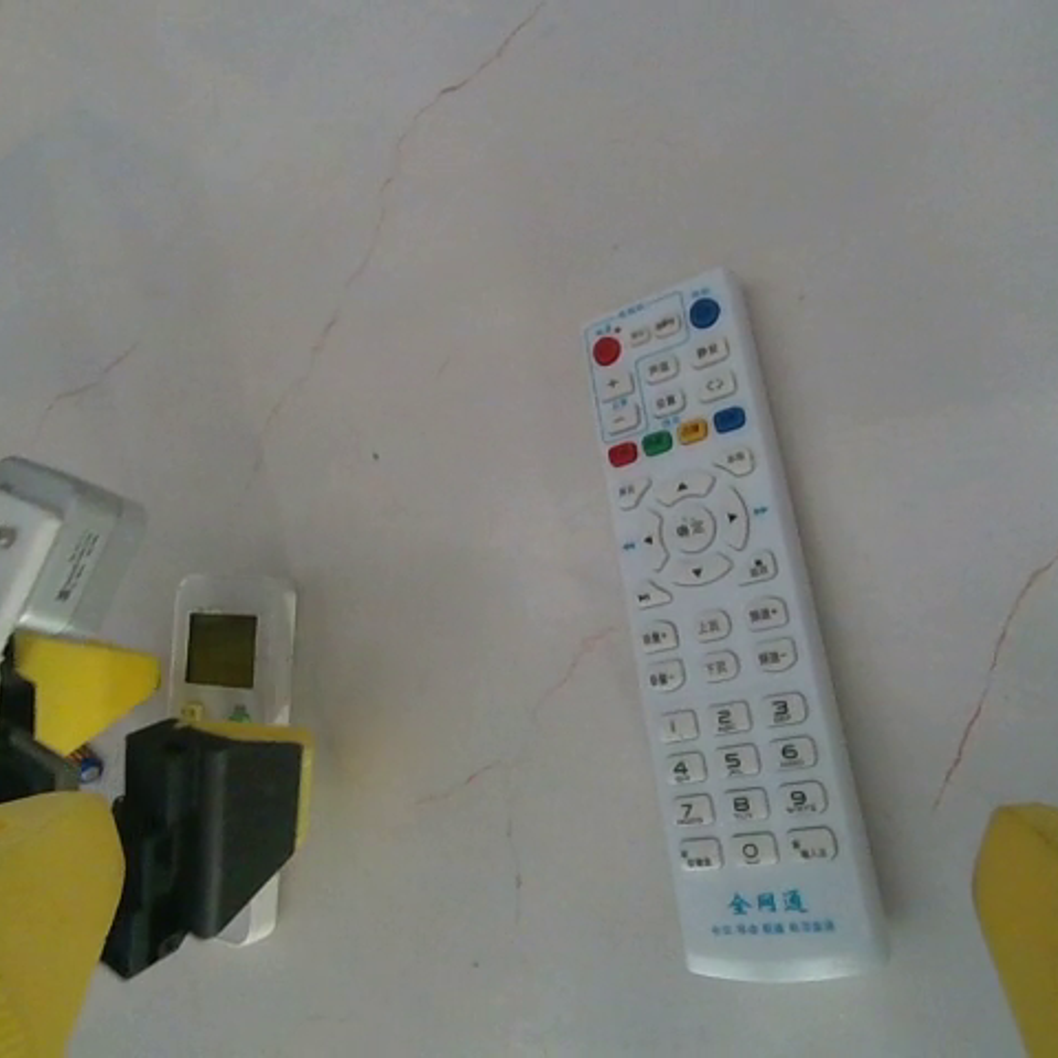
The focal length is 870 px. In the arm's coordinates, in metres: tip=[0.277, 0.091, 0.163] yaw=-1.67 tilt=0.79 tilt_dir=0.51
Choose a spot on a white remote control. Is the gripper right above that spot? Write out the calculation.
White remote control: at (768, 847)
Where the gripper would land: (815, 747)
Gap right in the picture ≈ -0.012 m
Gap up in the picture ≈ -0.024 m
Picture right, in the arm's axes = (cos(yaw), sin(yaw)) = (cos(-1.67), sin(-1.67)) = (-0.099, -0.995)
Picture up, in the arm's axes = (-sin(yaw), cos(yaw)) = (0.995, -0.099)
Move = gap right × picture right + gap up × picture up = -0.012 × (-0.099, -0.995) + (-0.024) × (0.995, -0.099) = (-0.023, 0.014) m
Goal = tip + move = (0.277, 0.091) + (-0.023, 0.014) = (0.254, 0.105) m
Length of the move = √((-0.023)² + 0.014²) = 0.027 m
Lined up (within 0.02 m)? 0.027 ≥ 0.02, so no
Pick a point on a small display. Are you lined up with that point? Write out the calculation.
Small display: at (219, 638)
Where the gripper would land: (815, 747)
Gap right in the picture ≈ -0.219 m
Gap up in the picture ≈ 0.026 m
Picture right, in the arm's axes = (cos(yaw), sin(yaw)) = (cos(-1.67), sin(-1.67)) = (-0.099, -0.995)
Picture up, in the arm's axes = (-sin(yaw), cos(yaw)) = (0.995, -0.099)
Move = gap right × picture right + gap up × picture up = -0.219 × (-0.099, -0.995) + 0.026 × (0.995, -0.099) = (0.048, 0.215) m
Goal = tip + move = (0.277, 0.091) + (0.048, 0.215) = (0.325, 0.306) m
Length of the move = √(0.048² + 0.215²) = 0.220 m
Lined up (within 0.02 m)? 0.220 ≥ 0.02, so no
